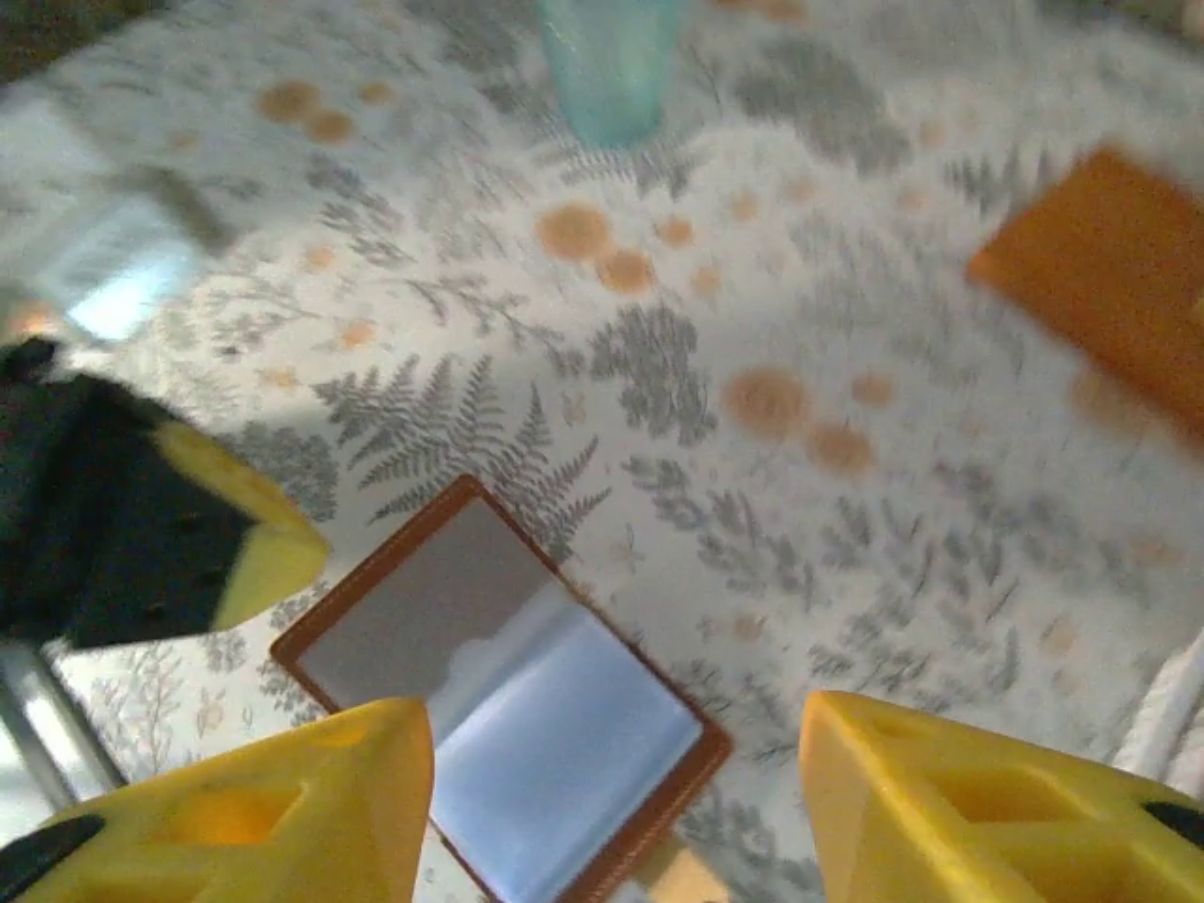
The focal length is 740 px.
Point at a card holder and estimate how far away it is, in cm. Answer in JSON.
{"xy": [570, 751], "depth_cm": 28.4}
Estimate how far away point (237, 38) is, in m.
0.493
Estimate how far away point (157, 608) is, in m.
0.198
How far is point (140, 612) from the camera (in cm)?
19.6
